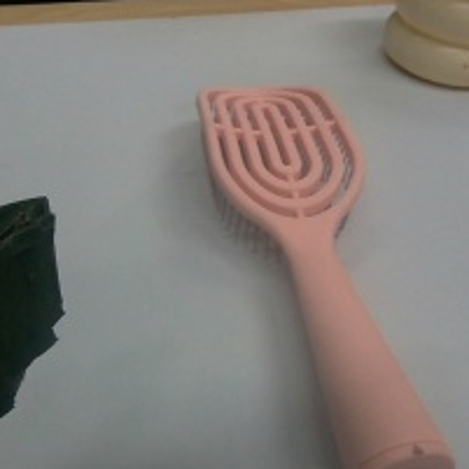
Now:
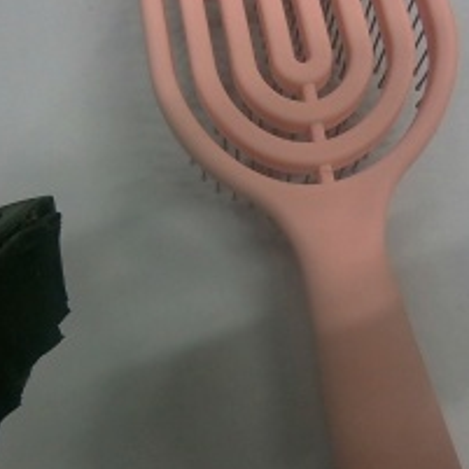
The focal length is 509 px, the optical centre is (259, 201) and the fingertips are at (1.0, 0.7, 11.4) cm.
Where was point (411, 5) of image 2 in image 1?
[340, 149]
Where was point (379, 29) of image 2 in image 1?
[324, 157]
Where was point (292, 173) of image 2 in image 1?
[283, 212]
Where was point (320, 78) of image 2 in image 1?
[296, 172]
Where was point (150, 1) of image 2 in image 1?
[210, 134]
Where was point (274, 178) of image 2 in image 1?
[273, 212]
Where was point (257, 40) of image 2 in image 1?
[263, 156]
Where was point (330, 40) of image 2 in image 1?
[299, 157]
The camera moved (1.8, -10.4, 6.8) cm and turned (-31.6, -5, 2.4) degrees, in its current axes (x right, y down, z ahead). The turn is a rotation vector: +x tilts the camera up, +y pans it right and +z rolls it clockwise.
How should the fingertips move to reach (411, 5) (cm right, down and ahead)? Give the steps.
Same point in image 1: (340, 149)
Lens distortion: small
Corrected for the turn = (340, 149) rotated by (31.6, 5, -2.4) degrees = (405, -200)
Disparity in y = -200 − 5 = -205 px
Pixels from centre = -200 − 201 = -401 px
Depth = (focal length × move down − pixels from centre × move ahead) ÷ disparity = (509 × (-10.4) − (-401) × 6.8) ÷ (-205) = (-5293.6 − (-2726.8)) ÷ (-205) = -2566.8 ÷ (-205) = 12.5 cm
Right of the camera = (x − centre x) × depth ÷ focal length = (411 − 259) × 12.5 ÷ 509 = 3.7 cm
Down from the camera = (y − centre y) × depth ÷ focal length = (5 − 201) × 12.5 ÷ 509 = -4.8 cm
From the fingertips = (right, down, depth) − fingertips = (3.7, -4.8, 12.5) − (1.0, 0.7, 11.4) = (2.7, -5.5, 1.1) cm
Between the fingers? no
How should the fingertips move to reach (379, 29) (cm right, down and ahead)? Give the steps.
Same point in image 1: (324, 157)
Lens distortion: small
Corrected for the turn = (324, 157) rotated by (31.6, 5, -2.4) degrees = (383, -185)
Disparity in y = -185 − 29 = -214 px
Pixels from centre = -185 − 201 = -386 px
Depth = (focal length × move down − pixels from centre × move ahead) ÷ disparity = (509 × (-10.4) − (-386) × 6.8) ÷ (-214) = (-5293.6 − (-2624.8)) ÷ (-214) = -2668.8 ÷ (-214) = 12.5 cm
Right of the camera = (x − centre x) × depth ÷ focal length = (379 − 259) × 12.5 ÷ 509 = 2.9 cm
Down from the camera = (y − centre y) × depth ÷ focal length = (29 − 201) × 12.5 ÷ 509 = -4.2 cm
From the fingertips = (right, down, depth) − fingertips = (2.9, -4.2, 12.5) − (1.0, 0.7, 11.4) = (1.9, -4.9, 1.1) cm
Between the fingers? no
